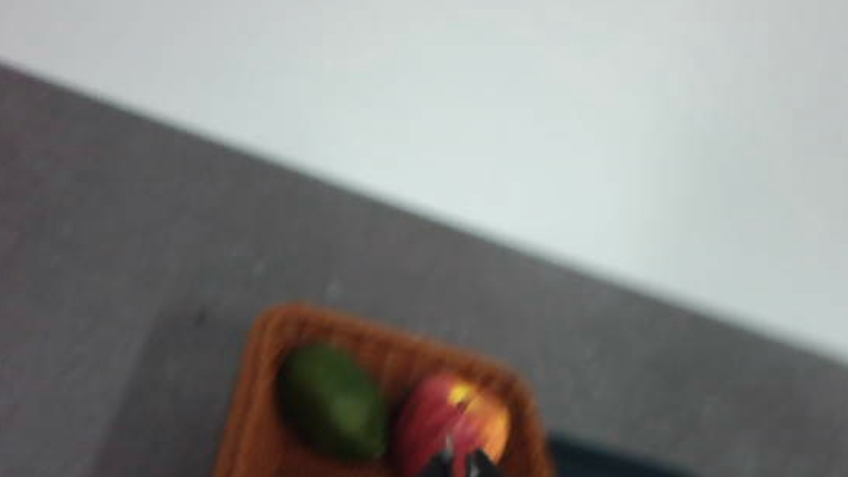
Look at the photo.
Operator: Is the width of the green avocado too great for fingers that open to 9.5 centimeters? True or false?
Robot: false
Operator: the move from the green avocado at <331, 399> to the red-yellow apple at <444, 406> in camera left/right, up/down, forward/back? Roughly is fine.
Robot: right by 7 centimeters, down by 1 centimeter, forward by 0 centimeters
